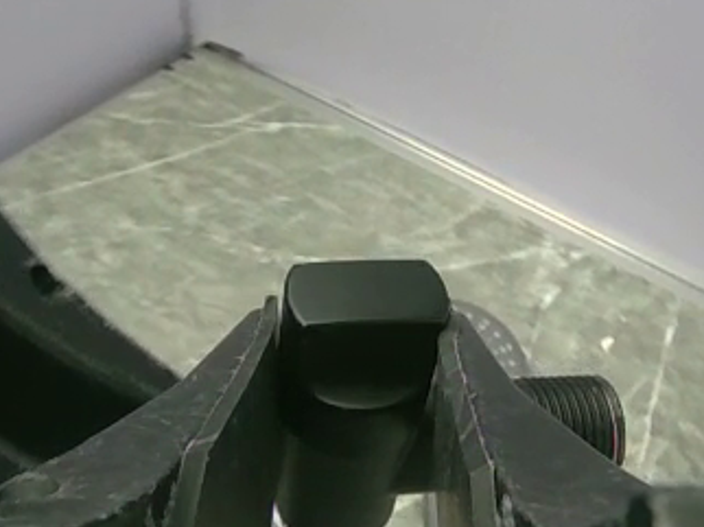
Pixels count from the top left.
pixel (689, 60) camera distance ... 63.5 centimetres
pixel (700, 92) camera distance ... 64.5 centimetres
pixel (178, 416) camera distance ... 9.8 centimetres
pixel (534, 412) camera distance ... 9.8 centimetres
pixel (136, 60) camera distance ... 88.8 centimetres
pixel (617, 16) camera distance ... 65.0 centimetres
